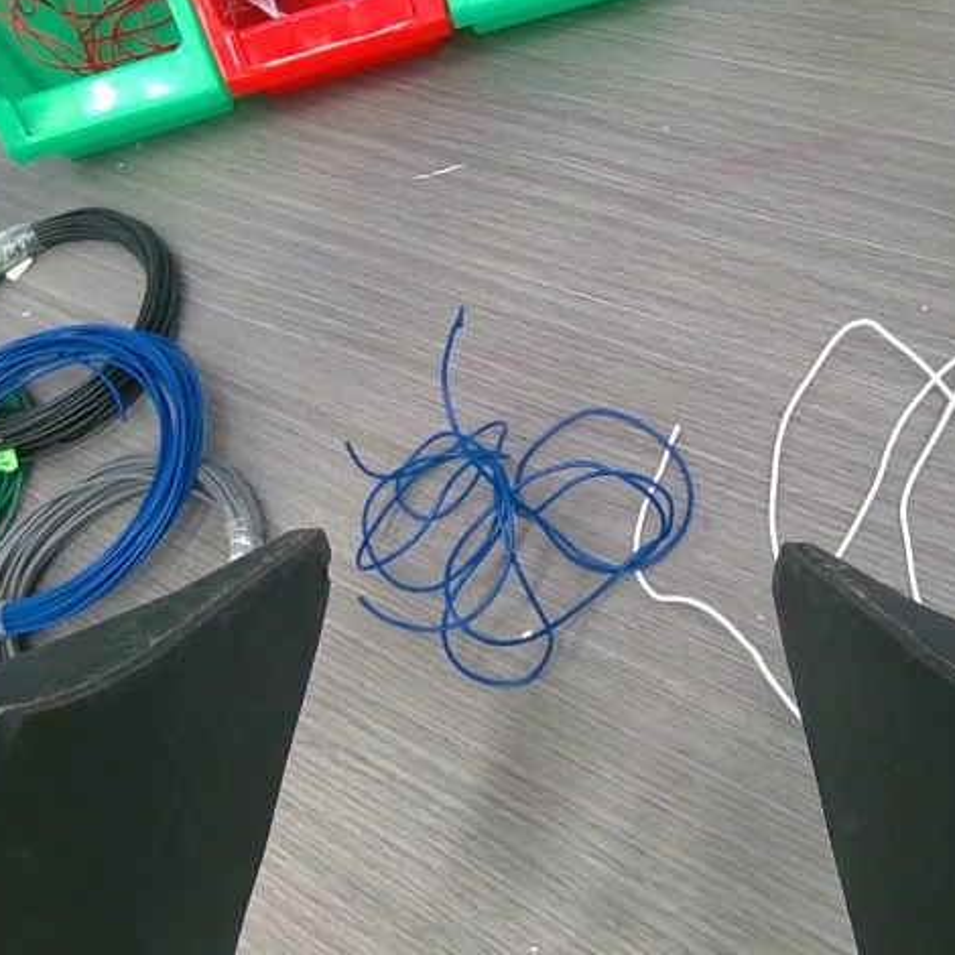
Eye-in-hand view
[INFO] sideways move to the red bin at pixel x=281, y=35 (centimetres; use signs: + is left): 14.0
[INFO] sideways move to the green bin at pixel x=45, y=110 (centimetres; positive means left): 26.3
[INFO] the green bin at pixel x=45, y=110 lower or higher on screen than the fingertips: higher
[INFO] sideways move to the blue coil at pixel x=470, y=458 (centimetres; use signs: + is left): 3.3
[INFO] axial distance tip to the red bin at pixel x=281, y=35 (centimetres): 33.8
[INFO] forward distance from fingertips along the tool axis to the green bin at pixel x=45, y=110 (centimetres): 31.5
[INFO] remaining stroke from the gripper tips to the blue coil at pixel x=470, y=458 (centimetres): 11.8
